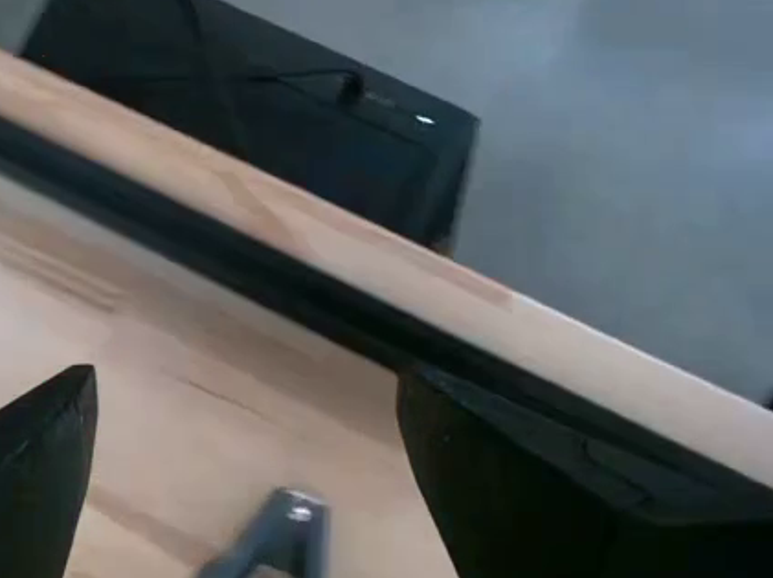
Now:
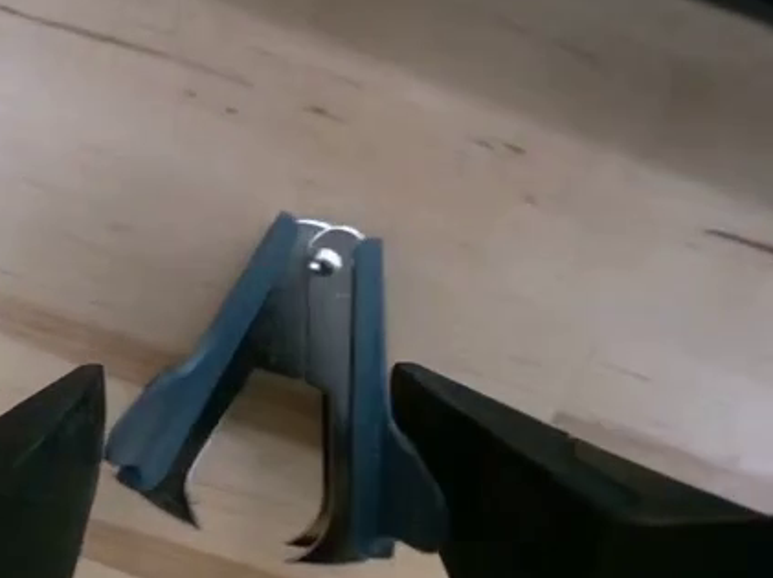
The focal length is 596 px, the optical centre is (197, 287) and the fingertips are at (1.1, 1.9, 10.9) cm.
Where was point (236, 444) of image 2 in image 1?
out of view
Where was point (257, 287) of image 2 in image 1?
[265, 522]
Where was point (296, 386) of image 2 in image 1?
[281, 577]
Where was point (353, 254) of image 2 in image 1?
[313, 512]
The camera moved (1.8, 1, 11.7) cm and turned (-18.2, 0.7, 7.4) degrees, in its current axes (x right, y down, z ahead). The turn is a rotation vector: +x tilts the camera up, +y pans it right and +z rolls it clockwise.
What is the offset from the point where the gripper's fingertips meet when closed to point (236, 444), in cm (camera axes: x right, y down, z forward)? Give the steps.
In image 1: out of view, so can't triangulate
Estimated depth ≈ 11.8 cm
Right of the camera = (x - centre x) · depth / focal length = (236 - 197) · 11.8 / 596 = 0.8 cm
Down from the camera = (y - centre y) · depth / focal length = (444 - 287) · 11.8 / 596 = 3.1 cm
From the fingertips = (right, down, depth) - fingertips = (0.8, 3.1, 11.8) - (1.1, 1.9, 10.9) = (-0.3, 1.2, 0.9) cm
Is that point where the fingertips would close? maybe
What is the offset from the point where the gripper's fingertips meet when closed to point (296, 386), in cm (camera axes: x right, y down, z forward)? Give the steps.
In image 1: (281, 577)
Lens distortion: small, but the shift is too small to rely on once the turn is undone
Estimated depth ≈ 11.3 cm
Right of the camera = (x - centre x) · depth / focal length = (296 - 197) · 11.3 / 596 = 1.9 cm
Down from the camera = (y - centre y) · depth / focal length = (386 - 287) · 11.3 / 596 = 1.9 cm
From the fingertips = (right, down, depth) - fingertips = (1.9, 1.9, 11.3) - (1.1, 1.9, 10.9) = (0.8, 0.0, 0.4) cm
Is that point where the fingertips would close? yes
